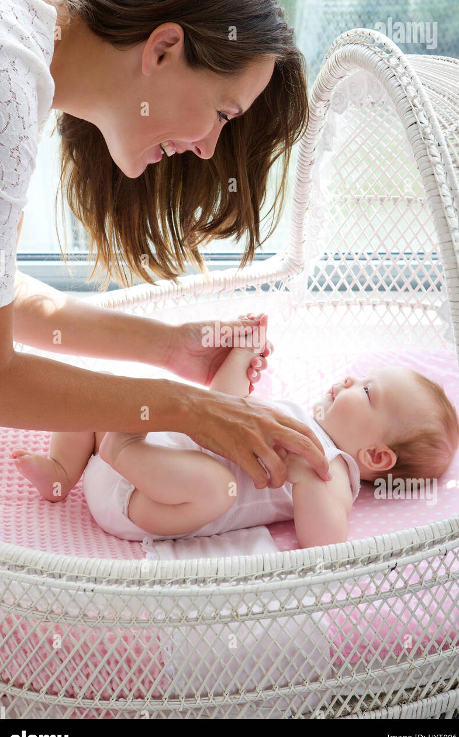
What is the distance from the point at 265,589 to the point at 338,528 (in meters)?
0.24

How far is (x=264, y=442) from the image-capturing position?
3.32 ft

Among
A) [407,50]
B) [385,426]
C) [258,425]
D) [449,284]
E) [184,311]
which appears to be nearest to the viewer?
[449,284]

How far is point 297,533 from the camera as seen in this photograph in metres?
1.09

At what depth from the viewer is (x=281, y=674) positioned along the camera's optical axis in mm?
909

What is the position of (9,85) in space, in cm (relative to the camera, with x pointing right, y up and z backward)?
(-25, 32, -79)

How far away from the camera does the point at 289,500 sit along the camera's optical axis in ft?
3.80

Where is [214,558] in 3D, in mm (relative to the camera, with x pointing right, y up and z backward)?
(-19, -242, -897)

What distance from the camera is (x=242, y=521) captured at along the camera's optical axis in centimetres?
115

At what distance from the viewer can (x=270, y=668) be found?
34.8 inches

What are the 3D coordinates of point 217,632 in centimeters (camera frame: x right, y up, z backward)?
(-1, -33, -88)

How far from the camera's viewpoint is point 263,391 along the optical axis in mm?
1537

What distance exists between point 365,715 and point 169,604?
1.05 feet

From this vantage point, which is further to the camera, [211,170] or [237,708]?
[211,170]

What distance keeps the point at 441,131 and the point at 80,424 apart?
605mm

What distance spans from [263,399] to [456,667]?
25.1 inches

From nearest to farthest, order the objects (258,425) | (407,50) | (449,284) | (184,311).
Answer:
(449,284) < (258,425) < (184,311) < (407,50)

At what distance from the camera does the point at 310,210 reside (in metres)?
1.62

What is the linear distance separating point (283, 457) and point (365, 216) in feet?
2.82

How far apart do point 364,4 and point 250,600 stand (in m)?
1.84

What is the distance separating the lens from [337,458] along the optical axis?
1.19 meters

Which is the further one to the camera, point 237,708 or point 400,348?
point 400,348

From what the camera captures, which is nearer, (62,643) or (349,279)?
(62,643)
